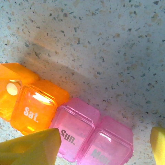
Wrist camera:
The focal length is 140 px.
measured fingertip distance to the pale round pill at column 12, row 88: 79 mm
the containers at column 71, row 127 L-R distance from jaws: left: 22 mm
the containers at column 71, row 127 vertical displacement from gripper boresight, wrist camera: up: 5 mm
